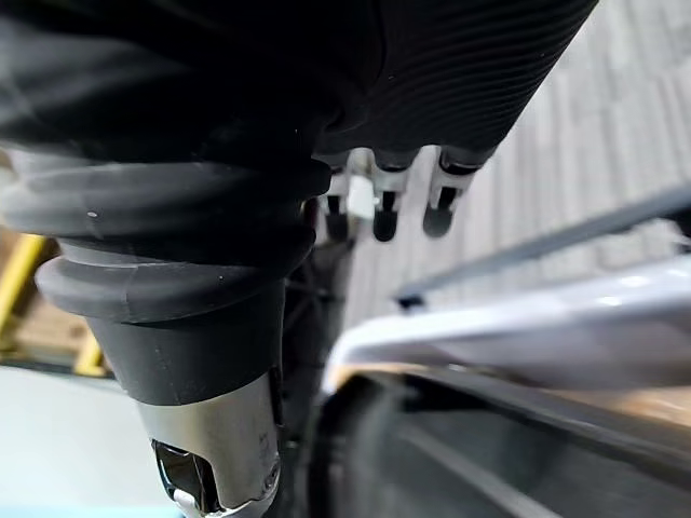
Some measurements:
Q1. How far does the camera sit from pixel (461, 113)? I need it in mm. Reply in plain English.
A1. About 86 mm from the camera.

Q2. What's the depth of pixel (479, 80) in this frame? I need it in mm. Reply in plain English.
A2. 75 mm.

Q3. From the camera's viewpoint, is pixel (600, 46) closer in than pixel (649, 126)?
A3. No.

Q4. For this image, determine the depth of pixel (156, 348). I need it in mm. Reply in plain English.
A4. That's 67 mm.

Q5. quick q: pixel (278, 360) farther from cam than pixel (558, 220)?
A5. No.

